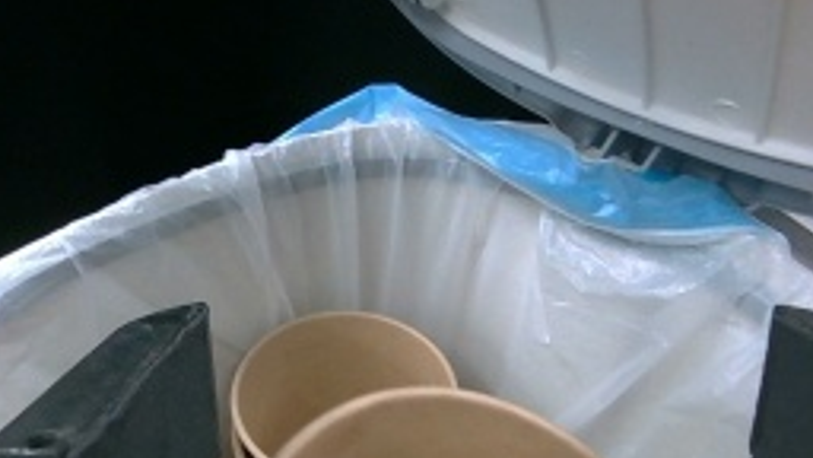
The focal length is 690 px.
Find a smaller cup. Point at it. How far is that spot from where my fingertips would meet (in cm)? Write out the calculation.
Where the fingertips would meet: pixel (478, 336), depth ≈ 11.2 cm
Smaller cup: pixel (338, 354), depth ≈ 25.6 cm
Ahead = object depth − fingertip depth = 25.6 − 11.2 = 14.4 cm
Right of the fingertips ≈ -4.0 cm
Down from the fingertips ≈ 1.5 cm
Distance = √(ahead² + right² + down²) = √(14.4² + (-4.0)² + 1.5²) = 15.0 cm
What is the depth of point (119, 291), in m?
0.196
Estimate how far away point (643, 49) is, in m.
0.177
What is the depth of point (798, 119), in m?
0.161
